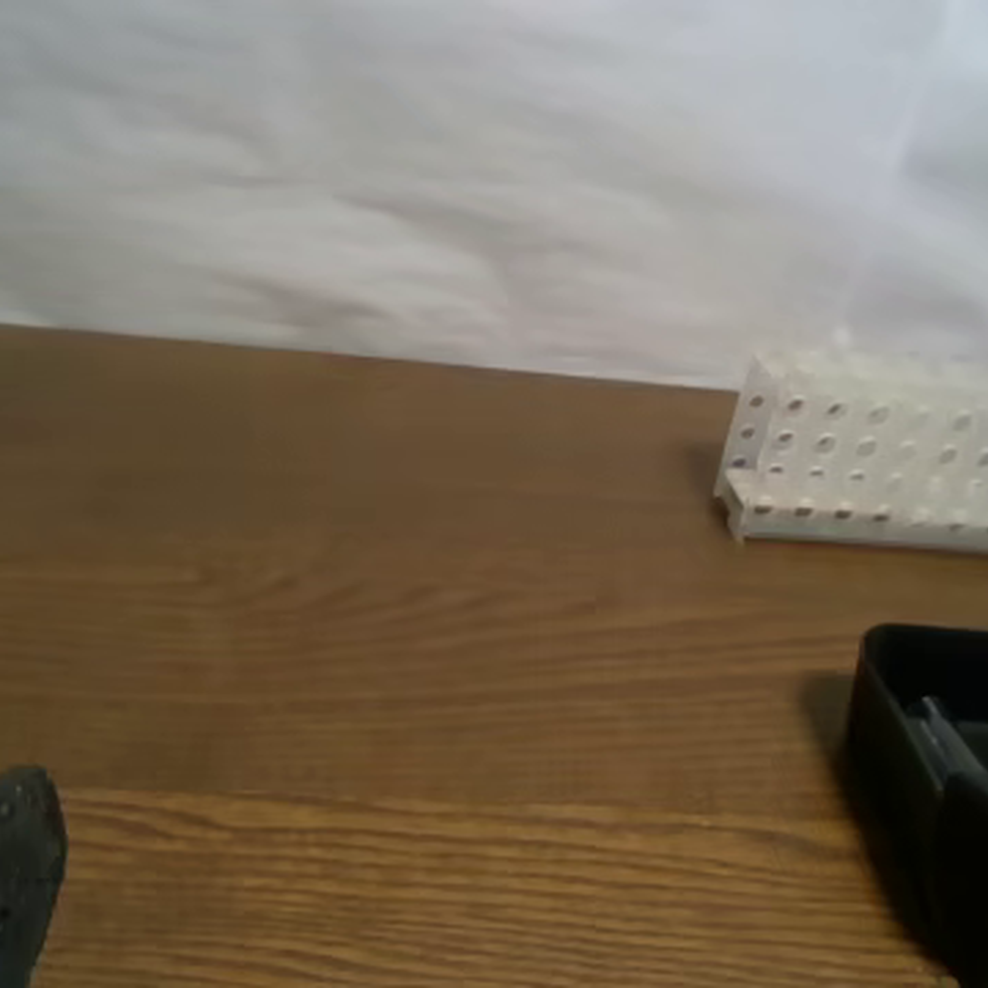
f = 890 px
Quick sanity check: is the translucent white rack at (896,451) closer than 90 cm to the end effector tips? (Y/N) Y.
